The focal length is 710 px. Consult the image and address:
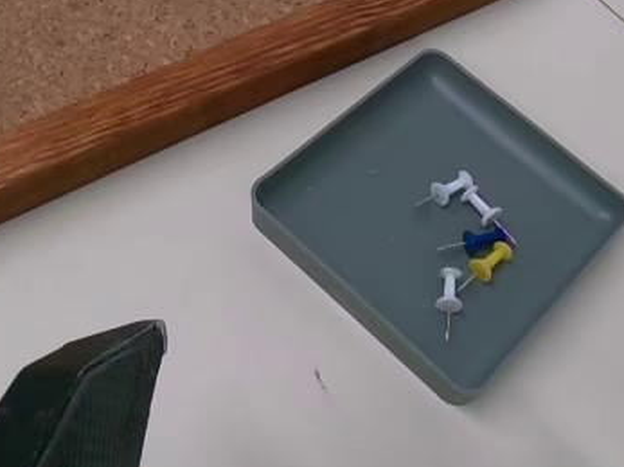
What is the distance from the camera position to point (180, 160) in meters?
0.229

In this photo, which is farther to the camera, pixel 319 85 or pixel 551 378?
pixel 319 85

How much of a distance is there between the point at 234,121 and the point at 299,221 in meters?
0.043

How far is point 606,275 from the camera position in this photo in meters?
0.230

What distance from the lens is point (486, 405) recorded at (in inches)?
8.04

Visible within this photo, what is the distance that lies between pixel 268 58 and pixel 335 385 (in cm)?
11.0

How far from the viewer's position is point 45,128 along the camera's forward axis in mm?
216

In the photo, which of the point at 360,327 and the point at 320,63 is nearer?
the point at 360,327

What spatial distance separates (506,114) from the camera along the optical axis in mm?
248

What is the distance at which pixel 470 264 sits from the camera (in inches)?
8.71

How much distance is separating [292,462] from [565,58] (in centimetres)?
18.7

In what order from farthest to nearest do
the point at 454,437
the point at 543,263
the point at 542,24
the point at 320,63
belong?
the point at 542,24 > the point at 320,63 > the point at 543,263 > the point at 454,437

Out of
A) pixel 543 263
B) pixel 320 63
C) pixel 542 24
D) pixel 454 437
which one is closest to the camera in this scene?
pixel 454 437

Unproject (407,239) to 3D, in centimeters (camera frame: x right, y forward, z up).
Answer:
(3.0, 22.4, -0.2)

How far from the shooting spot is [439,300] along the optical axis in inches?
8.33

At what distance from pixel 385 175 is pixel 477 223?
1.34 inches

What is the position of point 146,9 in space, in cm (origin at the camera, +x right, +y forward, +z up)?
(-5.6, 24.4, 7.5)

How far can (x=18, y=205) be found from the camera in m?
0.211

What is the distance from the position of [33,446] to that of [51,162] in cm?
15.8

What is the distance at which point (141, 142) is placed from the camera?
0.223m

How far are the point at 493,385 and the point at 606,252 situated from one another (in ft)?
0.214

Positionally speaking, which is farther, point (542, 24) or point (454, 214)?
point (542, 24)

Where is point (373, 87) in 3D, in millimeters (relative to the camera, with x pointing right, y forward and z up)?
(21, 243, 50)
